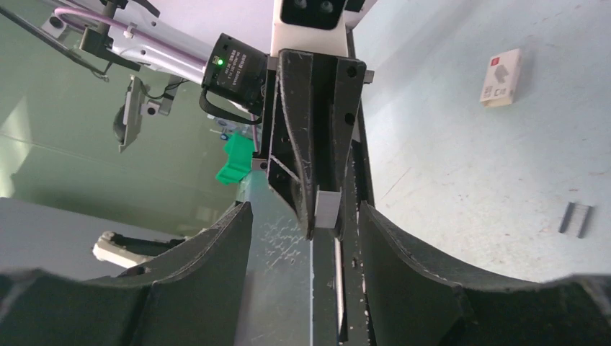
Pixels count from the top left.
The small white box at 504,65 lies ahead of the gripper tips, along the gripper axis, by 206 mm.
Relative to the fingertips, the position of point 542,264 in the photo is lower.
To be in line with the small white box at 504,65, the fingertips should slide 205 mm to the right.
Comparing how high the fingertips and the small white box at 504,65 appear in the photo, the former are lower.
